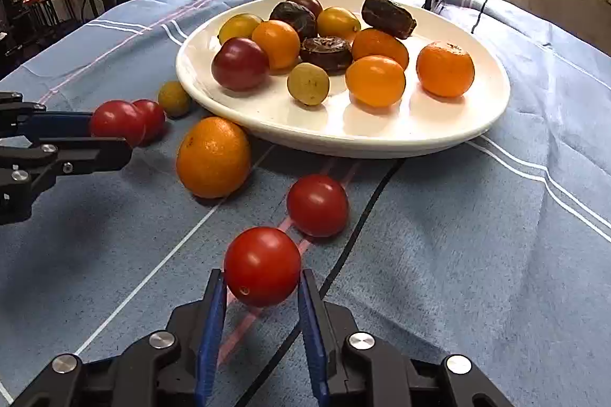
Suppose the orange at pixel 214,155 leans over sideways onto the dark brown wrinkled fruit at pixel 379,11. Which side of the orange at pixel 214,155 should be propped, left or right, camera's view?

Right

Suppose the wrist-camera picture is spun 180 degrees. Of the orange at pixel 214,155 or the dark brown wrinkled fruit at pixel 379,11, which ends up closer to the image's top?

The orange

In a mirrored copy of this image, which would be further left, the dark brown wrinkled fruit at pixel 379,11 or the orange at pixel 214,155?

The dark brown wrinkled fruit

